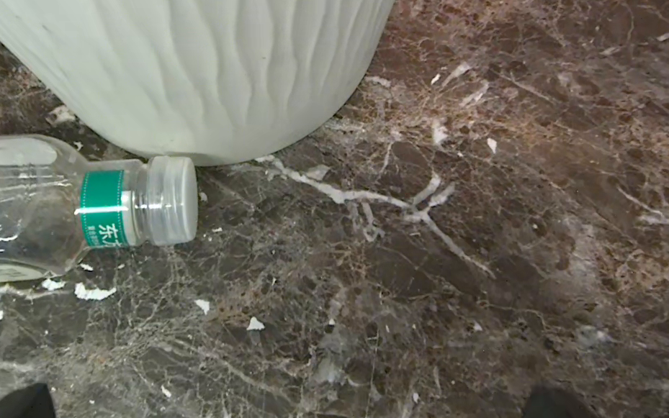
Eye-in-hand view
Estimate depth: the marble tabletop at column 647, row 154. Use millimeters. 298 mm
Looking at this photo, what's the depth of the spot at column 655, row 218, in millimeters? 287 mm
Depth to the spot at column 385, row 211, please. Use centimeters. 27.4 cm
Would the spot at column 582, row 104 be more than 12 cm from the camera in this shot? Yes
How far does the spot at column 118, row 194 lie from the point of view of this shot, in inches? 8.4 in
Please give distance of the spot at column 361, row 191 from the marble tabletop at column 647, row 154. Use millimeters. 167 mm
